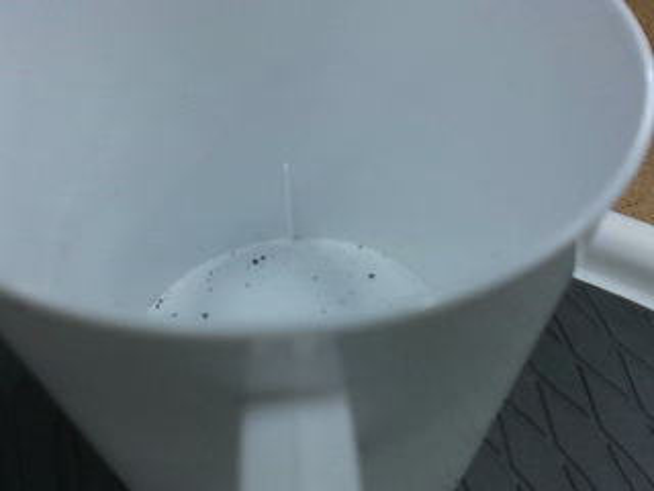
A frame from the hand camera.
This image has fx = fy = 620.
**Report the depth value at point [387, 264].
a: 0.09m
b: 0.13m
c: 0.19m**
b

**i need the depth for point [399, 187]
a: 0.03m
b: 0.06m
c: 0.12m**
c

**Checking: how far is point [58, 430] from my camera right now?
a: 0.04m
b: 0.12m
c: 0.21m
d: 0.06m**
b

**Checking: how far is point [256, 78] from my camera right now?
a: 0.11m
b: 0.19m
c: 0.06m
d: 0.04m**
a

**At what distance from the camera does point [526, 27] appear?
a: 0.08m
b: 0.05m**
a

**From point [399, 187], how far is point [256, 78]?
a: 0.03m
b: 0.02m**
a

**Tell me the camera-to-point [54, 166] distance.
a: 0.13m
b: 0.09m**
b

